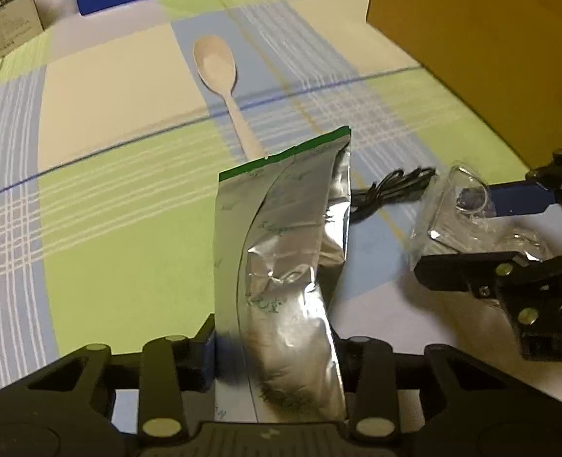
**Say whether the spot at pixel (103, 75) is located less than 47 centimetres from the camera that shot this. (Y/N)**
Y

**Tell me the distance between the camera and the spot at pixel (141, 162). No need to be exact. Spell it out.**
twenty-four centimetres

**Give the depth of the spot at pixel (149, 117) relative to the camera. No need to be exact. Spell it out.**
twenty-seven centimetres

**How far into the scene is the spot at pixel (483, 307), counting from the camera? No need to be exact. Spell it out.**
twenty centimetres

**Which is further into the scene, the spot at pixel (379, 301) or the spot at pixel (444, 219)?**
the spot at pixel (379, 301)

